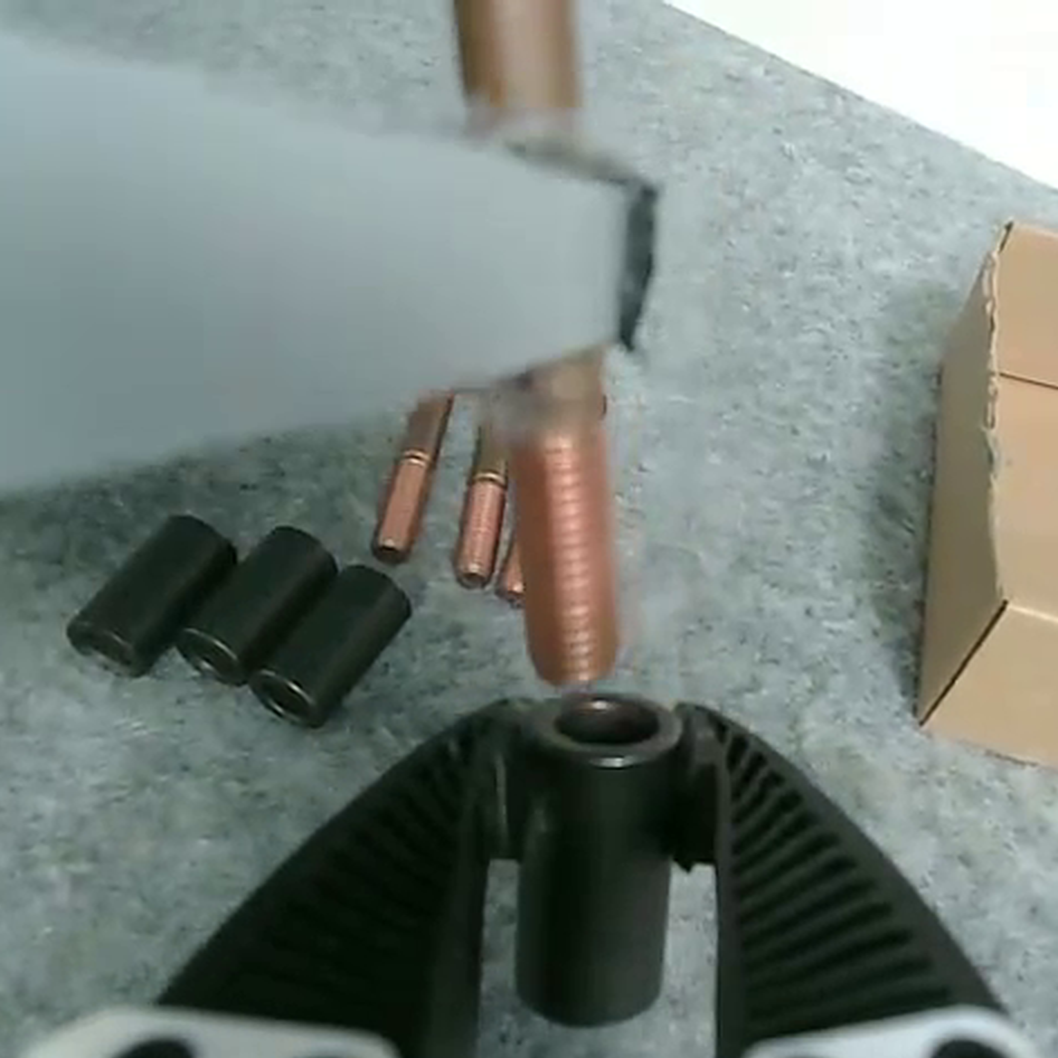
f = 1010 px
How far does the dark metal sleeve seen at (128, 625) extend at its longest?
Answer: 0.035m.
Not the length, the width: how wide is the dark metal sleeve seen at (128, 625)?
Answer: 0.017m.
Of the two, the dark metal sleeve seen at (128, 625) and the copper-coloured bolt seen at (412, 479), which one is farther back?
Answer: The copper-coloured bolt.
